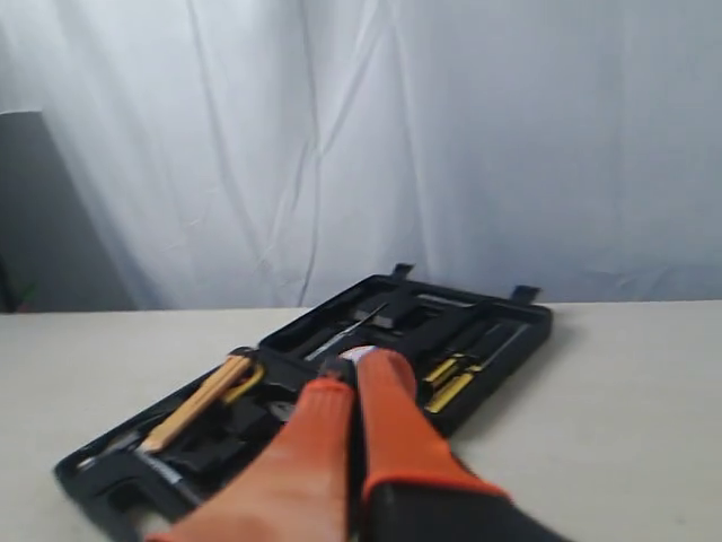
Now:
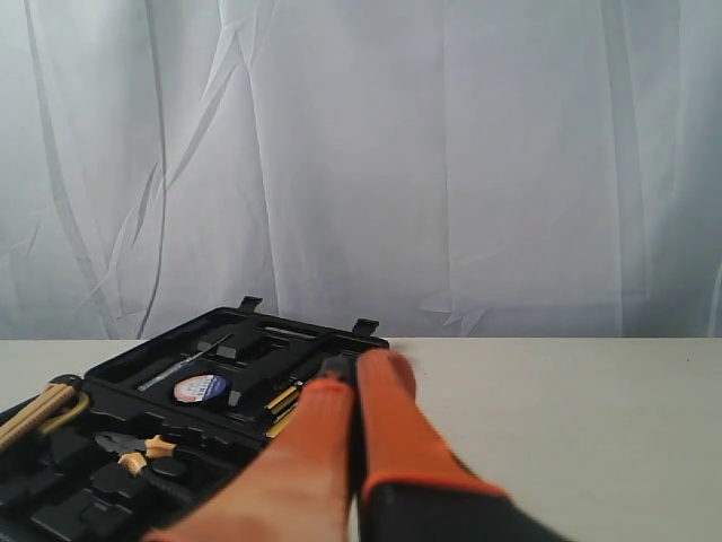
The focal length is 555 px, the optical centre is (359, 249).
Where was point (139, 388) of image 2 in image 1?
[306, 359]
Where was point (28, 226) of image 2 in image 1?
[201, 204]
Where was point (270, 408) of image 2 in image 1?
[429, 380]
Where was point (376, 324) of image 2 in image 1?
[536, 291]
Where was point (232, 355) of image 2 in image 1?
[389, 324]
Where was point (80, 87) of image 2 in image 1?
[235, 69]
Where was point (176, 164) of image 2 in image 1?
[328, 134]
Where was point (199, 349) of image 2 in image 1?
[357, 319]
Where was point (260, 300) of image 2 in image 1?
[412, 267]
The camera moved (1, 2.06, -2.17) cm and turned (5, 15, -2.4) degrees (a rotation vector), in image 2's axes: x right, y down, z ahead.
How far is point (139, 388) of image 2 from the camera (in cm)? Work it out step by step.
In image 1: (306, 359)
Lens distortion: small
Corrected for the turn = (306, 359) rotated by (-5, -15, 2.4) degrees = (143, 414)
Parallax in y = 414 - 388 = 26 px
Pixels from centre = 414 - 249 = 165 px
Depth = (focal length · move down - pixels from centre · move ahead) / parallax = (555 · 2.06 - 165 · (-2.17)) / 26 = (1143.3 - (-358.05)) / 26 = 1501.35 / 26 = 57.7 cm
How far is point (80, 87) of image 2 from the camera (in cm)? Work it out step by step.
In image 1: (235, 69)
Lens distortion: small
Corrected for the turn = (235, 69) rotated by (-5, -15, 2.4) degrees = (82, 98)
Parallax in y = 98 - 87 = 11 px
Pixels from centre = 98 - 249 = -151 px
Depth = (focal length · move down - pixels from centre · move ahead) / parallax = (555 · 2.06 - (-151) · (-2.17)) / 11 = (1143.3 - 327.67) / 11 = 815.63 / 11 = 74.1 cm
